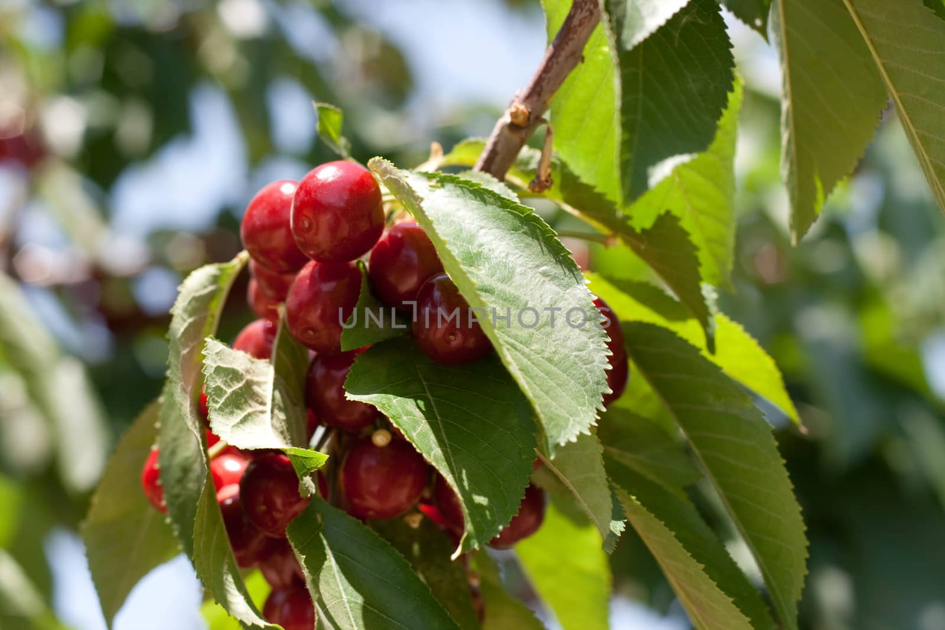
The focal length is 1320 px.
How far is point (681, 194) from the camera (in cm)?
35.0
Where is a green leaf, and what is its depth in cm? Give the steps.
Pixel: (514, 289)
Opposite edges: (378, 159), (596, 417)
Size in pixels = sqrt((596 - 378)^2 + (417 - 159)^2) = 338 px
Real size ≈ 6.9 cm
Distance from the camera = focal length * real size / size in pixels = 1320 * 6.9 / 338 = 26.9 cm
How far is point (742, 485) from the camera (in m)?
0.327
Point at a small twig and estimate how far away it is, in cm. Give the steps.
Pixel: (543, 163)
Opposite edges: (538, 192), (550, 123)
Size in pixels = sqrt((550 - 538)^2 + (192 - 123)^2) = 70 px
Real size ≈ 1.7 cm
Distance from the camera = focal length * real size / size in pixels = 1320 * 1.7 / 70 = 32.1 cm
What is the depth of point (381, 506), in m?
0.313
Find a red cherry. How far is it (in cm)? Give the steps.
Pixel: (338, 212)
Opposite edges: (326, 261), (349, 162)
Size in pixels = sqrt((349 - 326)^2 + (261 - 162)^2) = 102 px
Real size ≈ 2.4 cm
Distance from the camera = focal length * real size / size in pixels = 1320 * 2.4 / 102 = 31.1 cm
